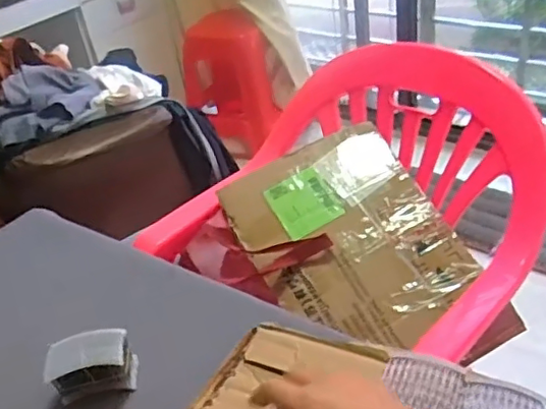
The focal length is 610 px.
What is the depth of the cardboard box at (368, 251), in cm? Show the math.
Edges: (268, 163), (410, 348)
Physical size ~ 36.6 cm
Size in pixels = sqrt((410 - 268)**2 + (348 - 163)**2) = 233 px
Distance from the camera = focal length * physical size / size in pixels = 610 * 36.6 / 233 = 95.8 cm
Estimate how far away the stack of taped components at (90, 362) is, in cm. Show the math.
Edges: (42, 377), (137, 357)
Physical size ~ 8.8 cm
Size in pixels = sqrt((137 - 42)**2 + (377 - 357)**2) = 97 px
Distance from the camera = focal length * physical size / size in pixels = 610 * 8.8 / 97 = 55.3 cm
